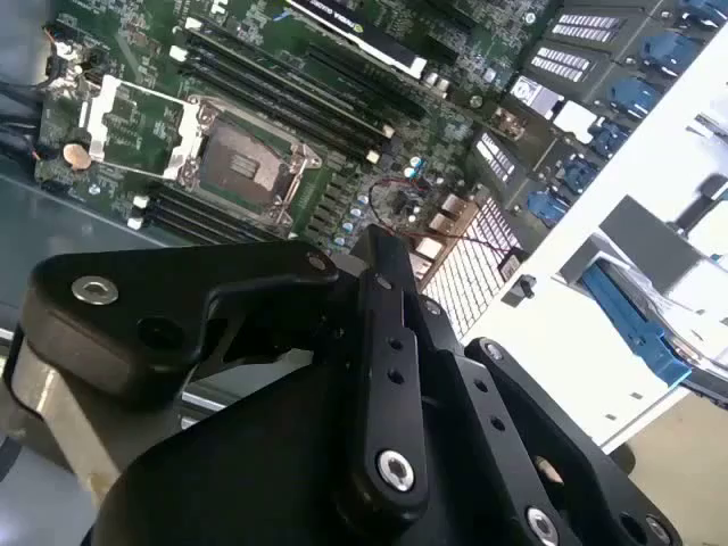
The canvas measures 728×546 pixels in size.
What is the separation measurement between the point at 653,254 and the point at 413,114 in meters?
0.18

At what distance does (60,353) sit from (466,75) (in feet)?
0.99

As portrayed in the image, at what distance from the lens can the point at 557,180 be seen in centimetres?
23.1

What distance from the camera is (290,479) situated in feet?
0.21

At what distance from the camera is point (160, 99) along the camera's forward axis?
31.6 cm

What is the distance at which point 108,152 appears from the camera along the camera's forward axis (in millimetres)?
338

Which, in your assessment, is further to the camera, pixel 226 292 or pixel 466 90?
pixel 466 90

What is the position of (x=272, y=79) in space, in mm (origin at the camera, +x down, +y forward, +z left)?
(-131, 305, 62)

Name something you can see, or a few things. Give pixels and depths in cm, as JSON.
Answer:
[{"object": "motherboard", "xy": [478, 44], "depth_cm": 29.5}, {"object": "square metal-framed processor socket", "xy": [245, 158], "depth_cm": 33.6}]

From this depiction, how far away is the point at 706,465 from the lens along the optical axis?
188.8cm

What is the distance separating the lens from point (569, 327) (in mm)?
449

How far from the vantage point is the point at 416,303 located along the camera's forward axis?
118mm

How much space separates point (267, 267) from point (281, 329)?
0.02 meters

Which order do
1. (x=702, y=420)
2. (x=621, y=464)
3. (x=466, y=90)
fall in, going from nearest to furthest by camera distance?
(x=466, y=90) < (x=702, y=420) < (x=621, y=464)

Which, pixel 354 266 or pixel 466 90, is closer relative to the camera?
pixel 354 266

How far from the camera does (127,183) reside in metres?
0.35

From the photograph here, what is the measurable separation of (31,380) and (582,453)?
0.10 m

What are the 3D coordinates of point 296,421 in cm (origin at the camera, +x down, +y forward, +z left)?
(2.4, 7.3, 1.1)
